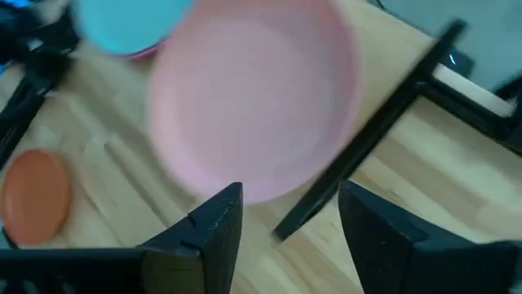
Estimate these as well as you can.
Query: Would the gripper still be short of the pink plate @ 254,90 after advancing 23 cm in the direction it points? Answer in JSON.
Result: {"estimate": false}
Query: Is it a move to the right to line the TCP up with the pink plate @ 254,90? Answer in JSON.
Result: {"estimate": false}
